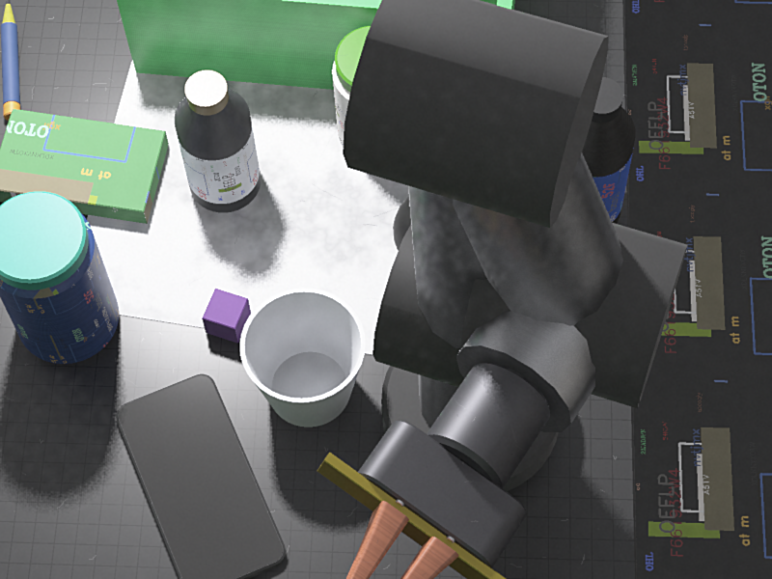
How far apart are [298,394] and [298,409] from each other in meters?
0.06

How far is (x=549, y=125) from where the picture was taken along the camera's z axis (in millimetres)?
874

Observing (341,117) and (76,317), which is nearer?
(76,317)

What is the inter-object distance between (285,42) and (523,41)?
56.6cm

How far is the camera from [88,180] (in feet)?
4.68

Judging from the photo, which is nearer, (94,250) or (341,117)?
(94,250)

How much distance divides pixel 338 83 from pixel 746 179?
4.108ft

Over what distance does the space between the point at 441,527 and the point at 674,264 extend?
0.20 metres

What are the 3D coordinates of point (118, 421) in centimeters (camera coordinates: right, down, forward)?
(-19.7, 9.7, 135.4)

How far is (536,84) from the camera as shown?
2.874 ft

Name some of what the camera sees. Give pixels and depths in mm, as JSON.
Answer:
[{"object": "marker", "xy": [10, 63], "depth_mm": 1486}, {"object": "cube", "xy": [226, 315], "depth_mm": 1368}]

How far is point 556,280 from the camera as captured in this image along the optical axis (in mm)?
1000

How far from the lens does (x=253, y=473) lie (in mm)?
1335

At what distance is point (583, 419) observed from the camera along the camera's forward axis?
135.5 centimetres

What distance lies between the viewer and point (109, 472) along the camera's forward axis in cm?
134.5

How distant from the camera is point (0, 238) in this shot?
4.177 feet

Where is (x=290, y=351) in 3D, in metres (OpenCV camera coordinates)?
(-0.071, 0.046, 1.373)

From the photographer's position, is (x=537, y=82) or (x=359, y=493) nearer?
(x=537, y=82)
